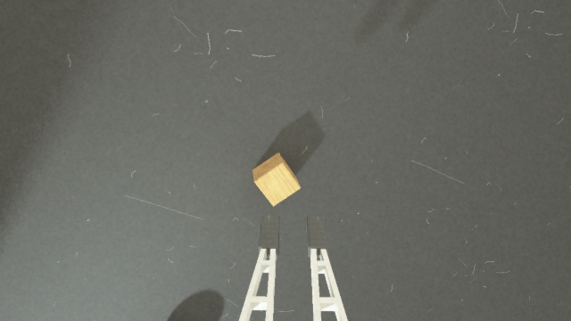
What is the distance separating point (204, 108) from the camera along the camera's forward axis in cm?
20.0

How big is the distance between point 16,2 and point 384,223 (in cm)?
29.4

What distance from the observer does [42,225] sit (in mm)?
209

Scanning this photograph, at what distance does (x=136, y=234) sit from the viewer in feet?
0.729

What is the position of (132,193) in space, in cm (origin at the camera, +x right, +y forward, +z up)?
(-11.2, 21.2, -2.4)

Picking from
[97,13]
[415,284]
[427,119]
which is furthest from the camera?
[415,284]

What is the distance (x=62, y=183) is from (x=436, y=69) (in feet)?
0.921

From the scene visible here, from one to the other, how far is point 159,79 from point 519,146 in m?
0.293

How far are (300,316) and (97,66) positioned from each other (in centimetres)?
26.1

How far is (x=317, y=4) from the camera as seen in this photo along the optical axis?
0.190 meters

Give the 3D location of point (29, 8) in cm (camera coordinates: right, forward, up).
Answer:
(-14.8, 16.8, 8.8)

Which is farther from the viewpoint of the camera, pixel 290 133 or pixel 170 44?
pixel 290 133

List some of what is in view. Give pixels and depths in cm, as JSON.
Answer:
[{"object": "cube", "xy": [276, 179], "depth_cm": 19.9}]

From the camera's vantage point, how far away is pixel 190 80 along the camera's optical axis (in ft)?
0.635

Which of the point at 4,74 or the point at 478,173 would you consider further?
the point at 478,173

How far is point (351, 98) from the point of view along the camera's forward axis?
0.701 feet

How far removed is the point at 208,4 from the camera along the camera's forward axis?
0.181m

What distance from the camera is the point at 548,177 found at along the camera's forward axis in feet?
0.868
